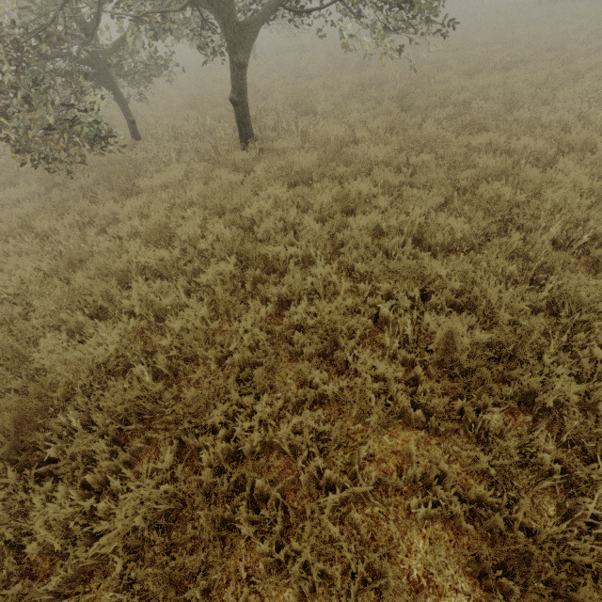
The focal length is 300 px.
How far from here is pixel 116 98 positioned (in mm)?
8641

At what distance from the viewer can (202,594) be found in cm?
219

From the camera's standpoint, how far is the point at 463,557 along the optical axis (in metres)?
2.17

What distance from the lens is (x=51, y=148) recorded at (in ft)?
22.1

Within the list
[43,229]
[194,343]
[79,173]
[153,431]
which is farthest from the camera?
[79,173]

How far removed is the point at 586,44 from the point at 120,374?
2037 centimetres

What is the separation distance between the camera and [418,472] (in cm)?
251

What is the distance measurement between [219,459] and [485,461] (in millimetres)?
2209

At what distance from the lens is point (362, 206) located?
17.5ft

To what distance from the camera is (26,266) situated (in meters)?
4.94

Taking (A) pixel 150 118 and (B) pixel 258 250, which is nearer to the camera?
(B) pixel 258 250

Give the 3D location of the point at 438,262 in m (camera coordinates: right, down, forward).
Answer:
(1.65, -0.46, 3.61)

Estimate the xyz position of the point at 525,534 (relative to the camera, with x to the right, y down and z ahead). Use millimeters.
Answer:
(1652, 1721, 2217)

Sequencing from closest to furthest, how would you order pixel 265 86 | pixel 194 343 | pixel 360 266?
1. pixel 194 343
2. pixel 360 266
3. pixel 265 86

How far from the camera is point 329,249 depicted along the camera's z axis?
16.0ft

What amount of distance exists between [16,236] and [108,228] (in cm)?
148

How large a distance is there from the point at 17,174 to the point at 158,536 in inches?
425

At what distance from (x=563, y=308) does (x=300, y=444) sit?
3.43m

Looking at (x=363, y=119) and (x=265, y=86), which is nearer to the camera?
(x=363, y=119)

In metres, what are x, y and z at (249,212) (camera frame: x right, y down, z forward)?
(-0.90, -1.57, 5.30)

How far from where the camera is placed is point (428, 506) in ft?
8.13

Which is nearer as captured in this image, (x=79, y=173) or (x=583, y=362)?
(x=583, y=362)
